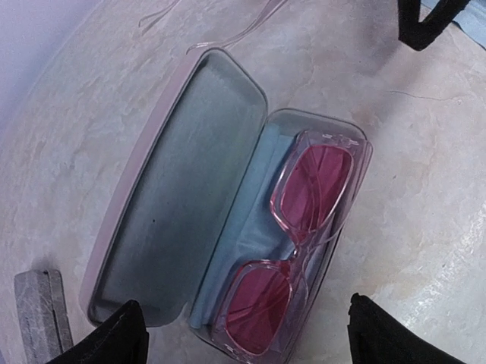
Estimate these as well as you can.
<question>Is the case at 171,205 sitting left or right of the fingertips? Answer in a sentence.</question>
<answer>The answer is left.</answer>
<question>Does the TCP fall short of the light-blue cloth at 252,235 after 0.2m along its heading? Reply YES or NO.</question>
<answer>NO</answer>
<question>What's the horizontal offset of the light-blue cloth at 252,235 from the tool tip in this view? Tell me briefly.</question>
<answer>Roughly 0.005m right.</answer>
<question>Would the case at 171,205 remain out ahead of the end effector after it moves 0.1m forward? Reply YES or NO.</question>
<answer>NO</answer>
